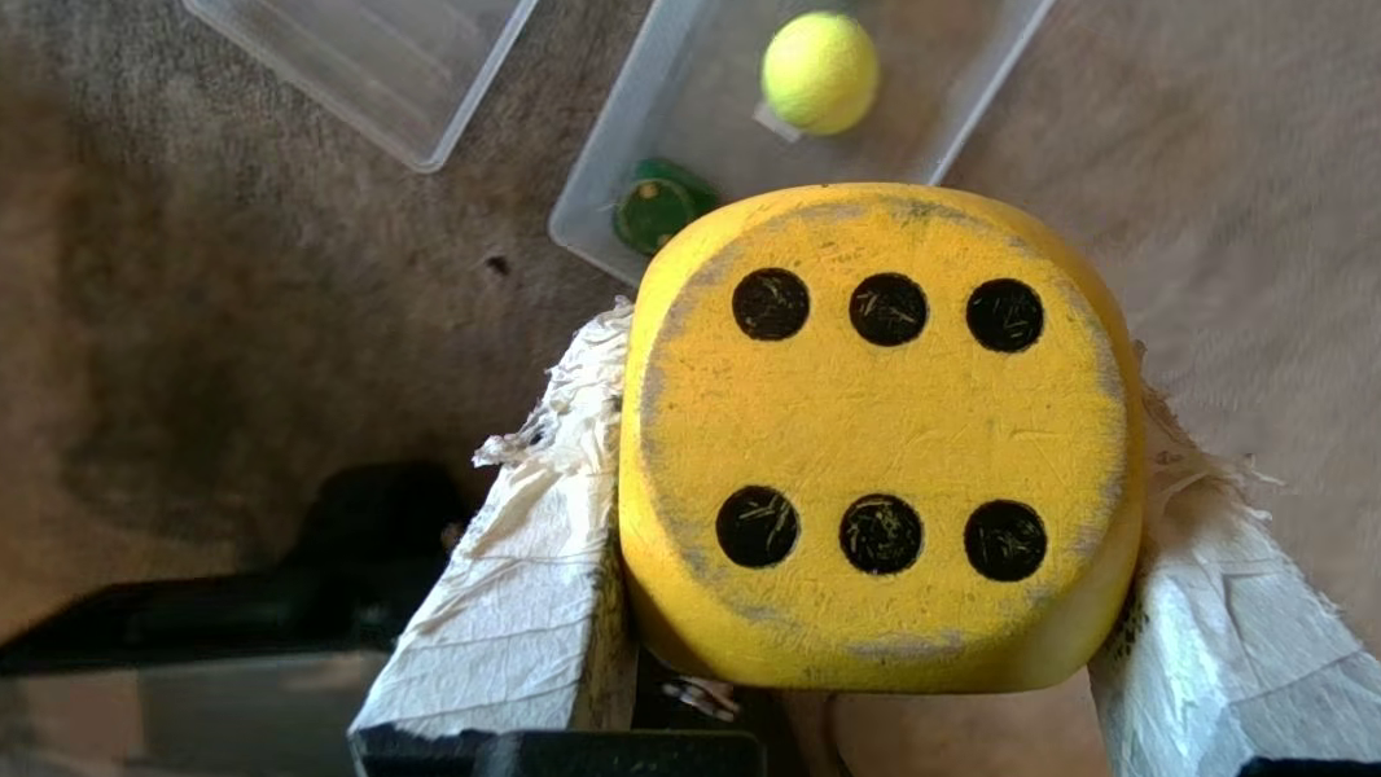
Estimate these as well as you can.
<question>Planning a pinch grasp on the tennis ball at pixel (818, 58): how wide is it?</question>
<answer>Around 6.6 cm, I'd say.</answer>
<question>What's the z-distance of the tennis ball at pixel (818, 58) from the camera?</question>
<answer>About 45.8 cm.</answer>
